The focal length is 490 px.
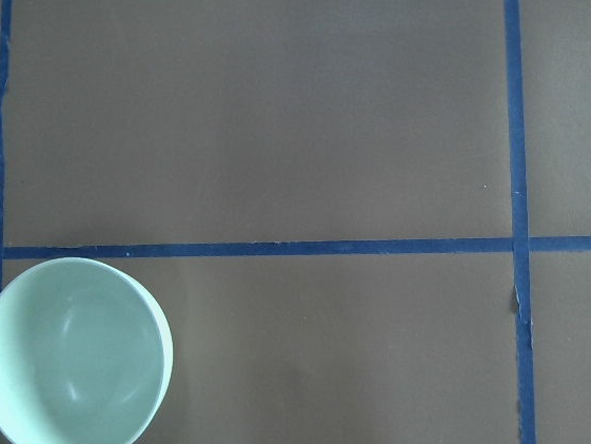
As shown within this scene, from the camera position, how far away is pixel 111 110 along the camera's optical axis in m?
0.39

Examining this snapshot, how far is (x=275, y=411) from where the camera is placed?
35.4cm

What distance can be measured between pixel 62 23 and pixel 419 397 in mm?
403

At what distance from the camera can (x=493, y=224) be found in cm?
34.2

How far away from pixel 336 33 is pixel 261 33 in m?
0.06

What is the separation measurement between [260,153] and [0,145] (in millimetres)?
220

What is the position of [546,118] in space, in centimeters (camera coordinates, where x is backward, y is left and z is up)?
(-34.2, -17.5, 7.2)

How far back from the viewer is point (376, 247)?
1.155 ft

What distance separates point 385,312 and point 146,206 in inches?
7.80

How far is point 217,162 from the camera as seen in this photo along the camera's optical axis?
373mm

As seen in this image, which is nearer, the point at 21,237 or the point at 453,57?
the point at 453,57

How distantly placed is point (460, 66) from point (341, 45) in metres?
0.09

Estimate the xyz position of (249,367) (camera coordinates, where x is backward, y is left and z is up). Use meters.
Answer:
(-0.359, 0.034, -0.108)

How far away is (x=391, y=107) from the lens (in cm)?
35.7

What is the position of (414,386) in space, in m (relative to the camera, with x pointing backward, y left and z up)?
(-0.342, -0.084, -0.116)

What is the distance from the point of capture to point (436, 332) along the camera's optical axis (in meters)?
0.34

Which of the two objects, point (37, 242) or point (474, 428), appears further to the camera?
point (37, 242)

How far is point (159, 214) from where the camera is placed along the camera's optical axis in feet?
1.24

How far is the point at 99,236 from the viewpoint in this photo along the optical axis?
1.258ft

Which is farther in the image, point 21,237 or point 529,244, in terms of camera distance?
point 21,237

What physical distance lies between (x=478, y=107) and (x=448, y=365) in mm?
184
